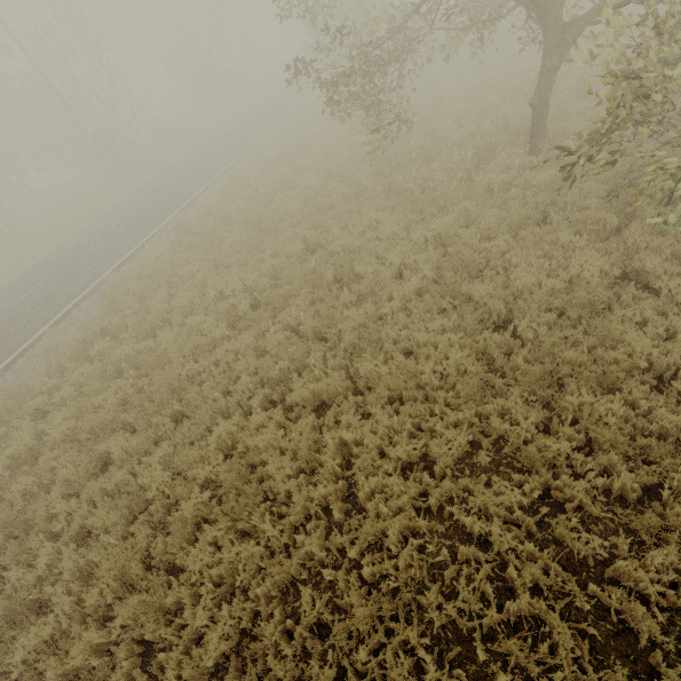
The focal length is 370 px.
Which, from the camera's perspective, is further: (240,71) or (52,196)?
(240,71)

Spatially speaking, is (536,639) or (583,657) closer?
(583,657)

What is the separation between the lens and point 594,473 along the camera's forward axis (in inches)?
173

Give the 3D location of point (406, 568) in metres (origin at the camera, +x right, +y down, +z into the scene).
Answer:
(0.81, 2.79, 4.50)

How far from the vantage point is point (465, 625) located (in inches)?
155

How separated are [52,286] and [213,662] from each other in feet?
49.8

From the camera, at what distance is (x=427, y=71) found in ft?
62.3

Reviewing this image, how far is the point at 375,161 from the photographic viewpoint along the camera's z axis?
13.5 m

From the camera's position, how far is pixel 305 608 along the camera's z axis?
14.4 feet

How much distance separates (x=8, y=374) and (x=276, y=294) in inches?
345

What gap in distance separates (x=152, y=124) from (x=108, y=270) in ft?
69.0

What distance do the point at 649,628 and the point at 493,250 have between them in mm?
6275

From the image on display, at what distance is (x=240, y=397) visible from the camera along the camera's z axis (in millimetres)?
6977

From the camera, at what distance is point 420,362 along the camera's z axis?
6355 mm

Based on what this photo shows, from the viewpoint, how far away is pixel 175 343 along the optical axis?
355 inches

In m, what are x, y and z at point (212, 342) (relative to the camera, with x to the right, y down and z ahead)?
(-3.07, 0.05, 8.78)

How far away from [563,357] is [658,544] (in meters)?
2.54

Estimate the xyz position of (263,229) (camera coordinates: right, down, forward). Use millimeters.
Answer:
(-2755, -3990, 13150)

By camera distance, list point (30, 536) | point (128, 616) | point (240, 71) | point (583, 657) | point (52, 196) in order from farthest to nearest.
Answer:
1. point (240, 71)
2. point (52, 196)
3. point (30, 536)
4. point (128, 616)
5. point (583, 657)

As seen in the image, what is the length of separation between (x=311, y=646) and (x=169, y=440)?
4357 mm

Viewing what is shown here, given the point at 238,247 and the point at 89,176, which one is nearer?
the point at 238,247

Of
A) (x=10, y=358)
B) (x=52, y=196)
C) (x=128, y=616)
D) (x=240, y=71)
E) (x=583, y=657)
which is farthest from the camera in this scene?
(x=240, y=71)

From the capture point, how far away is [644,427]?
4675mm
